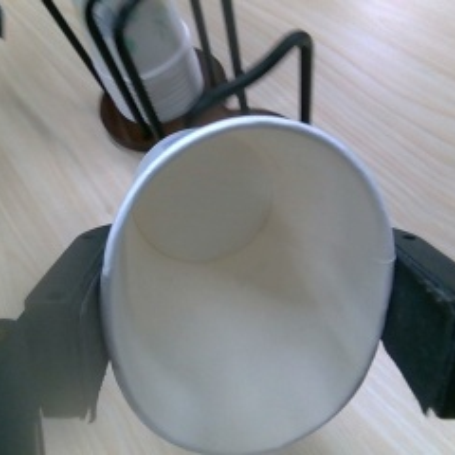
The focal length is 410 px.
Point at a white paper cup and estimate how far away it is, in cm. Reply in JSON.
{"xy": [251, 254], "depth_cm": 15.4}
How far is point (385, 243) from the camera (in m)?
0.086
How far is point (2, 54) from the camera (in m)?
0.420
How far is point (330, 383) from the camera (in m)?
0.093
